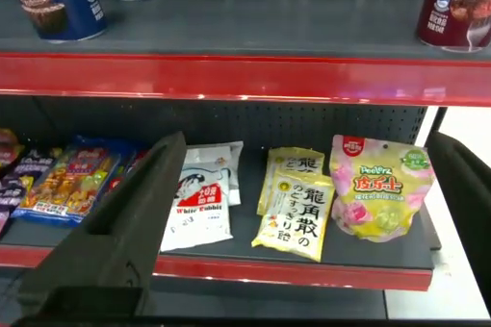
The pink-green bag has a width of 6.2 inches.
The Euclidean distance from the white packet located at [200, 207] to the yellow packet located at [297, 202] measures 7.8 inches.
